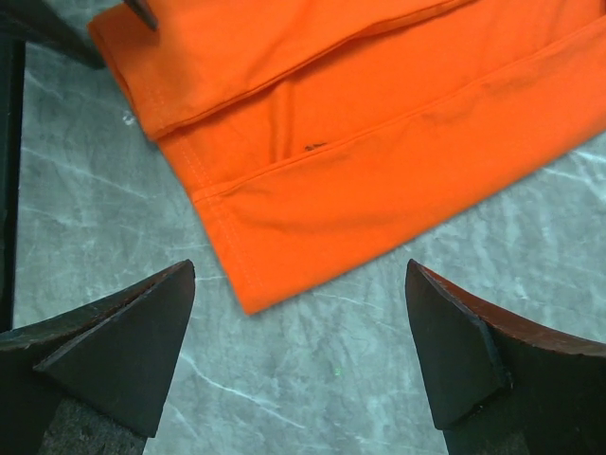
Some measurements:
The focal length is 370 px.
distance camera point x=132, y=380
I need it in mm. 99 millimetres.
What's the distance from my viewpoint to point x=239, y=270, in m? 0.245 metres.
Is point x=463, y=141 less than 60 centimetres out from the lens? Yes.
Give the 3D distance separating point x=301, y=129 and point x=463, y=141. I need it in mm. 119 millimetres.
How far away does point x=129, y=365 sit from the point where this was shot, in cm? 9.8 centimetres.
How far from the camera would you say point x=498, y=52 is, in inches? 11.2 inches.
